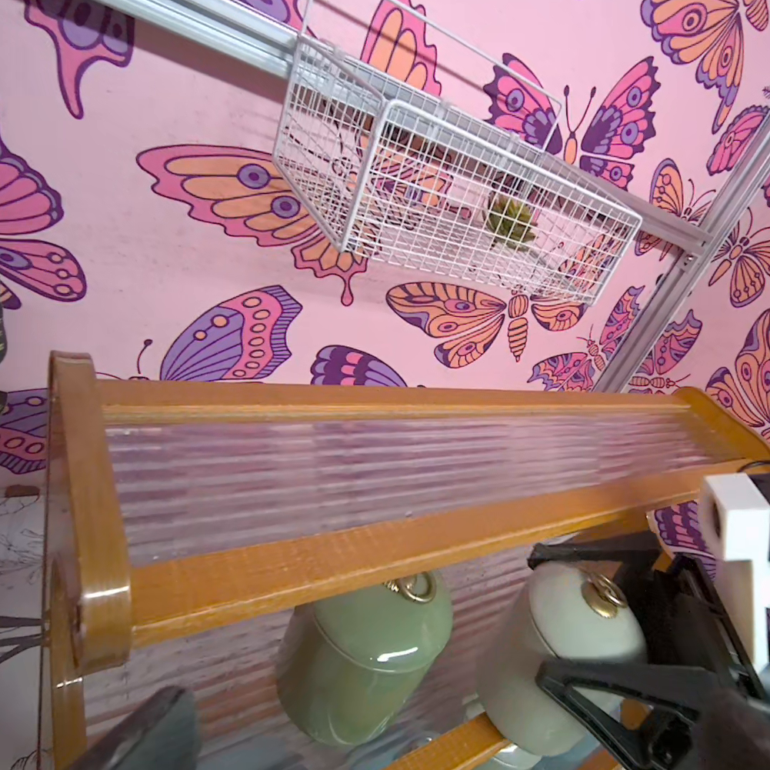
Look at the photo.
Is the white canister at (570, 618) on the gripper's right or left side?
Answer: Right
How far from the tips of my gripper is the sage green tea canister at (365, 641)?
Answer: Roughly 14.6 centimetres
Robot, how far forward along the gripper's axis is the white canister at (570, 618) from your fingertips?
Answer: Roughly 13.7 centimetres
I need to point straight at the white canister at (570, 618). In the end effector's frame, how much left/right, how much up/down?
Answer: Right 6.3 centimetres / down 11.9 centimetres
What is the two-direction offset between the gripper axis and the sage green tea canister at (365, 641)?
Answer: Left 3.8 centimetres / down 9.7 centimetres
